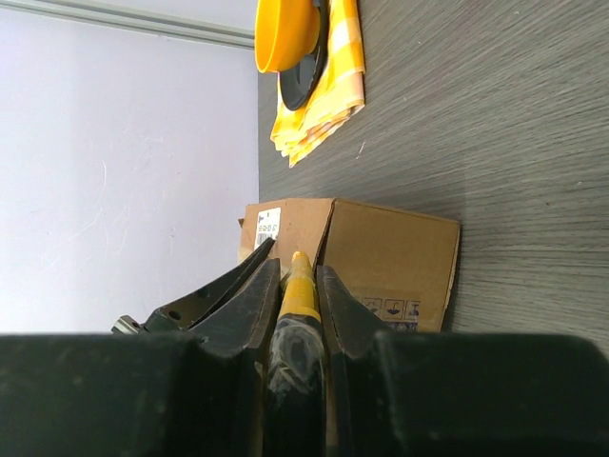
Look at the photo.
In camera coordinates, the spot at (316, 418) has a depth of 0.071 m.
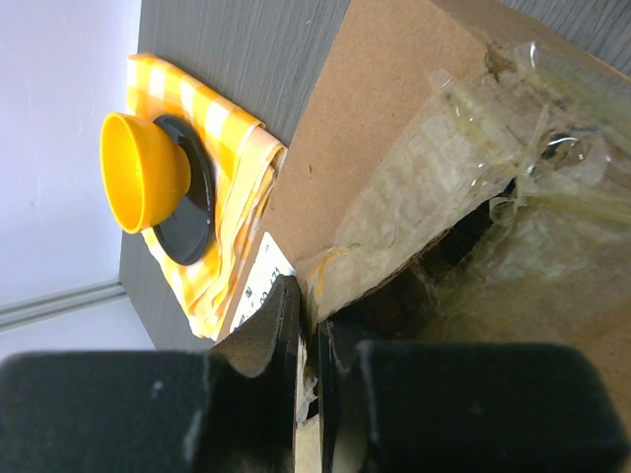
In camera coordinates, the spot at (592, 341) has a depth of 0.078 m.
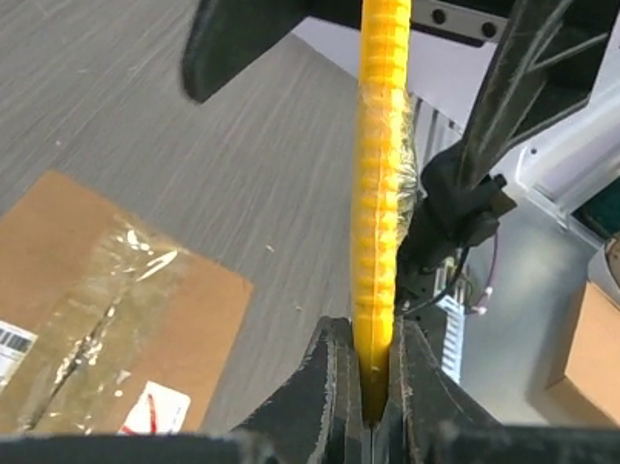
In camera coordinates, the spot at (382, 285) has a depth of 0.119 m.
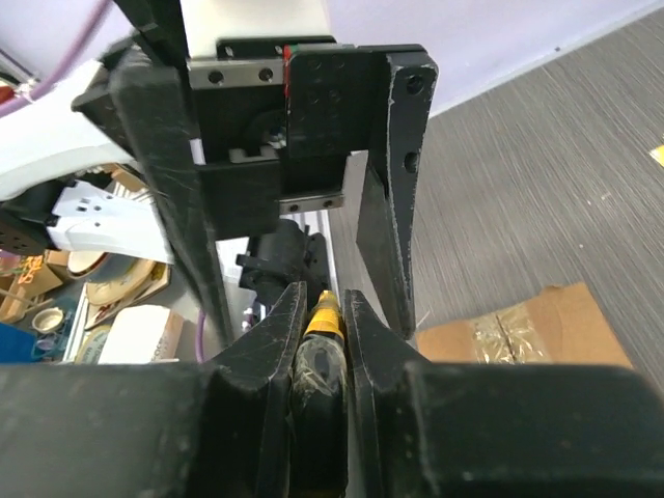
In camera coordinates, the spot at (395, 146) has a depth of 0.174 m.
